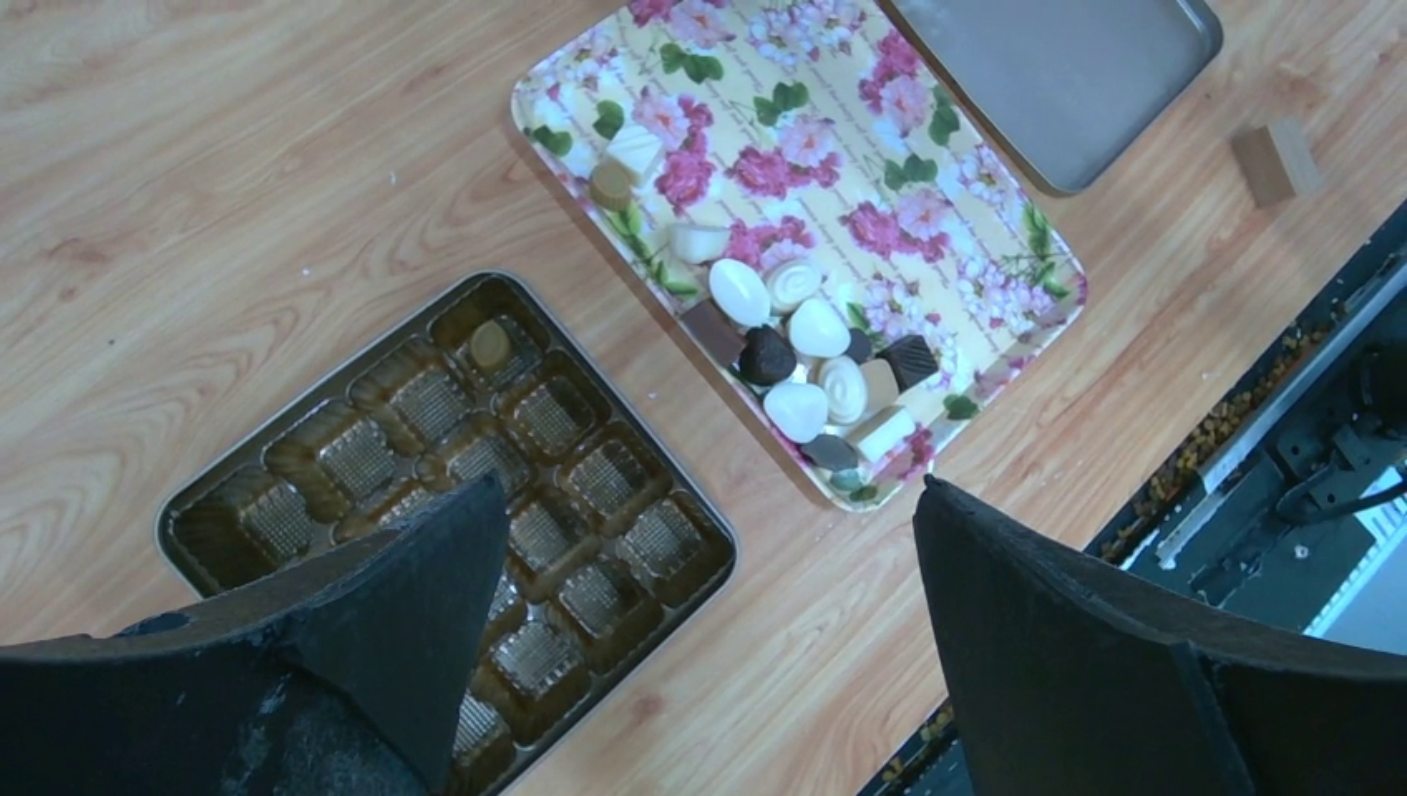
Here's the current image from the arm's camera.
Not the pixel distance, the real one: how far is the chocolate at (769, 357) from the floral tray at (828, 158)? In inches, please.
5.0
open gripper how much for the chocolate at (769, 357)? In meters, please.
0.029
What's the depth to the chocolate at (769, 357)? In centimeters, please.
37.9
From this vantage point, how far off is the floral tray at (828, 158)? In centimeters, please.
41.4
